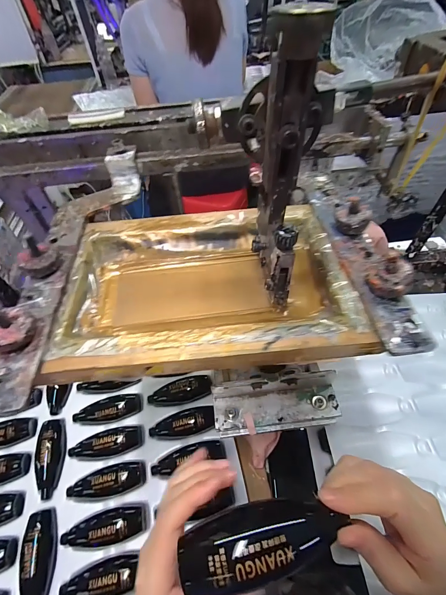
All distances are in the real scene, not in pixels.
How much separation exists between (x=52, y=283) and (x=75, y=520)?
0.348 meters

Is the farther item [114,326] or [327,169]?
[327,169]

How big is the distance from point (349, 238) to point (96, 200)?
0.259 m

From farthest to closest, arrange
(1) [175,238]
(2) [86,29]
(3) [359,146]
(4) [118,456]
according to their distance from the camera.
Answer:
(2) [86,29] > (4) [118,456] > (3) [359,146] > (1) [175,238]

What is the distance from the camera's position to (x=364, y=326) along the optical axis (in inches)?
8.06

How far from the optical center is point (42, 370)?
0.197 m

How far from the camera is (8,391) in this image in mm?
184

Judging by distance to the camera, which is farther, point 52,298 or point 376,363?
point 376,363

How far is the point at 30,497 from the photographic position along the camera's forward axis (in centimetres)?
40.6

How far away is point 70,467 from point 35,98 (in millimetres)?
2301

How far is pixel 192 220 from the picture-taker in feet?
0.956

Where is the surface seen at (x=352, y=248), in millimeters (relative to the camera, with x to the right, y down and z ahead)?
(109, -42, 247)

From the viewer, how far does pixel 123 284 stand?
0.273 metres

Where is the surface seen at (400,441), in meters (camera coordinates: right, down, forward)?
(0.229, 0.185, 0.376)

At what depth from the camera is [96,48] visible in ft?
4.959

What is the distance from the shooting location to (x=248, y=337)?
0.675ft

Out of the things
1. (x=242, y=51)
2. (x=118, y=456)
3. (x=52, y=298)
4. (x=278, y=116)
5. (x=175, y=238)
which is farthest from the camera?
(x=242, y=51)

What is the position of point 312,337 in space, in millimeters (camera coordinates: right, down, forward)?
(62, 28, 202)

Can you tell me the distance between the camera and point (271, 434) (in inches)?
16.81

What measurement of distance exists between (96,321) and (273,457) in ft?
1.095

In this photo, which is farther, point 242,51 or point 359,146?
point 242,51

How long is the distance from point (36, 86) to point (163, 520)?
248.9cm

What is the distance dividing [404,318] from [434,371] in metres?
0.309
